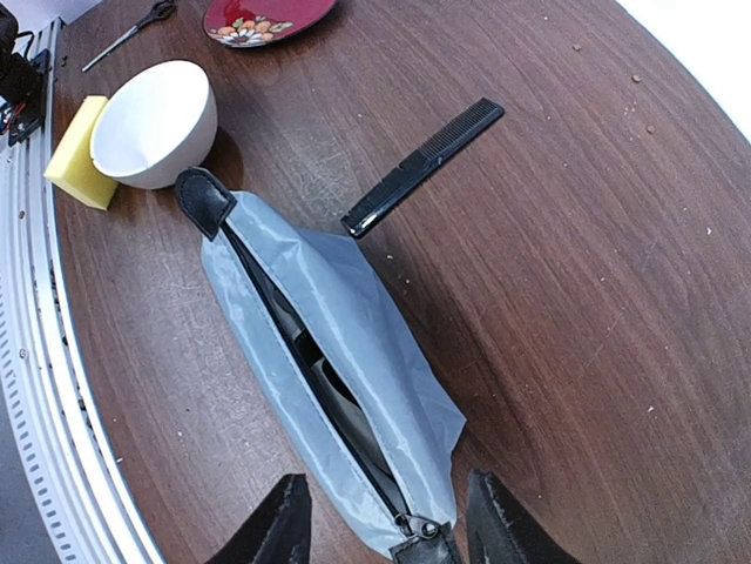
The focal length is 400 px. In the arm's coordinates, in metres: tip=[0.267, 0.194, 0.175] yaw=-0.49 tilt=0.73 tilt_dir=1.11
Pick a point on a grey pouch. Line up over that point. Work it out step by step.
Grey pouch: pixel (332, 351)
Going straight down, the gripper lands at: (392, 457)
Gap right in the image ≈ -0.026 m
Gap up in the image ≈ 0.047 m
Image right, in the arm's axes = (cos(yaw), sin(yaw)) = (cos(-0.49), sin(-0.49)) = (0.882, -0.471)
Image up, in the arm's axes = (-sin(yaw), cos(yaw)) = (0.471, 0.882)
Move = gap right × image right + gap up × image up = -0.026 × (0.882, -0.471) + 0.047 × (0.471, 0.882) = (-0.001, 0.054) m
New position = tip + move = (0.267, 0.194) + (-0.001, 0.054) = (0.266, 0.248) m
Length of the move = √((-0.001)² + 0.054²) = 0.054 m
Lined up already (within 0.02 m)? 0.054 ≥ 0.02, so no
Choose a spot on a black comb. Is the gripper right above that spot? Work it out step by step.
Black comb: pixel (413, 170)
Going straight down, the gripper lands at: (392, 457)
Gap right in the image ≈ 0.019 m
Gap up in the image ≈ 0.195 m
Image right, in the arm's axes = (cos(yaw), sin(yaw)) = (cos(-0.49), sin(-0.49)) = (0.882, -0.471)
Image up, in the arm's axes = (-sin(yaw), cos(yaw)) = (0.471, 0.882)
Move = gap right × image right + gap up × image up = 0.019 × (0.882, -0.471) + 0.195 × (0.471, 0.882) = (0.109, 0.163) m
New position = tip + move = (0.267, 0.194) + (0.109, 0.163) = (0.376, 0.357) m
Length of the move = √(0.109² + 0.163²) = 0.196 m
Lined up (within 0.02 m)? 0.196 ≥ 0.02, so no
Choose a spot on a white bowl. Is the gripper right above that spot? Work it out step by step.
White bowl: pixel (155, 129)
Going straight down, the gripper lands at: (392, 457)
Gap right in the image ≈ -0.211 m
Gap up in the image ≈ 0.253 m
Image right, in the arm's axes = (cos(yaw), sin(yaw)) = (cos(-0.49), sin(-0.49)) = (0.882, -0.471)
Image up, in the arm's axes = (-sin(yaw), cos(yaw)) = (0.471, 0.882)
Move = gap right × image right + gap up × image up = -0.211 × (0.882, -0.471) + 0.253 × (0.471, 0.882) = (-0.067, 0.323) m
New position = tip + move = (0.267, 0.194) + (-0.067, 0.323) = (0.200, 0.517) m
Length of the move = √((-0.067)² + 0.323²) = 0.330 m
Lined up (within 0.02 m)? 0.330 ≥ 0.02, so no
